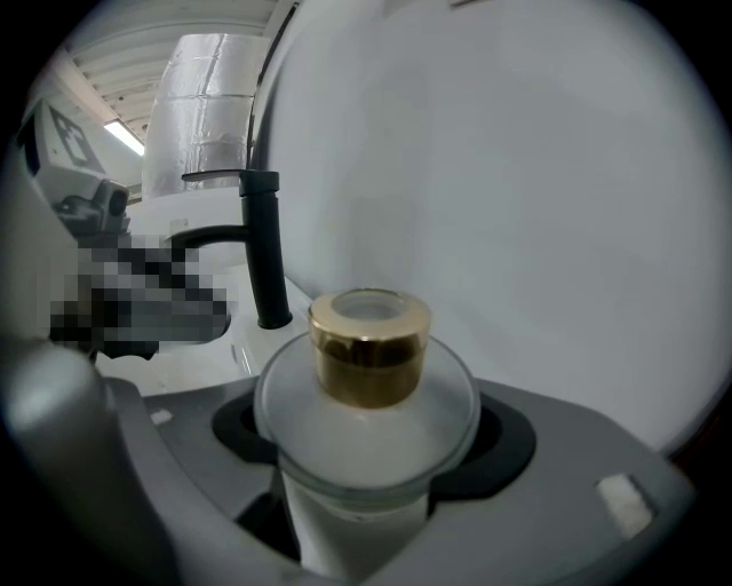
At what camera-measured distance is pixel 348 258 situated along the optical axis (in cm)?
20.2

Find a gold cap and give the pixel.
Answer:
[370, 345]

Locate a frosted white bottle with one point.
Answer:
[367, 446]

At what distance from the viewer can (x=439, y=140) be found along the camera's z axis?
0.316ft

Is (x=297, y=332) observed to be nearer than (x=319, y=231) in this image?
Yes

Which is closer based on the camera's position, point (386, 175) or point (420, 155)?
point (420, 155)

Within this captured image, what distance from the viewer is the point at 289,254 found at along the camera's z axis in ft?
1.152

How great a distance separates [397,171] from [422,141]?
3.2cm

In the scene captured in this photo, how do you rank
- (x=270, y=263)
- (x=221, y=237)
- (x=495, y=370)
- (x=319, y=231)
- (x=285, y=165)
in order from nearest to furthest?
(x=495, y=370) → (x=221, y=237) → (x=270, y=263) → (x=319, y=231) → (x=285, y=165)

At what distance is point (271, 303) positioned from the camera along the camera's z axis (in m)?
0.183

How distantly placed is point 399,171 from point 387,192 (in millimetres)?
22

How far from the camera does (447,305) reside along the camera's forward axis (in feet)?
0.395

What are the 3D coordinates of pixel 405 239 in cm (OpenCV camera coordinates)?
(3.1, -4.1, 13.8)

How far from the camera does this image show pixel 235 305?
245 millimetres

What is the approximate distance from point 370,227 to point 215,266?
499 mm

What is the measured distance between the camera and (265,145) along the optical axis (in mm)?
431

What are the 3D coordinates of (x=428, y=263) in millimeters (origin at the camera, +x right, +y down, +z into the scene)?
(46, -20, 127)

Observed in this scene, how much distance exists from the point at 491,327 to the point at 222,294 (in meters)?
0.407

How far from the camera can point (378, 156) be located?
0.460ft
